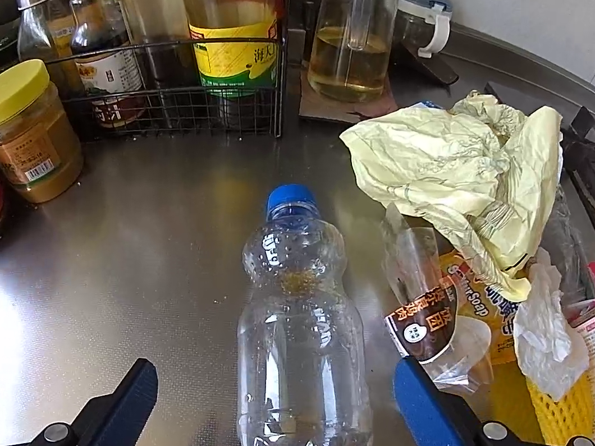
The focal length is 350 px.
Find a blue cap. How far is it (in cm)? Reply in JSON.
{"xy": [293, 196], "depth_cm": 19.7}
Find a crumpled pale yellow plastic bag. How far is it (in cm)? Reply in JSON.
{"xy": [458, 173], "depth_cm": 18.2}
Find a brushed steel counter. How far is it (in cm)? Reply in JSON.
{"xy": [82, 313], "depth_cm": 20.1}
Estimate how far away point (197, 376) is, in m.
0.187
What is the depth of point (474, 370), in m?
0.142
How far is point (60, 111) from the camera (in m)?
0.212
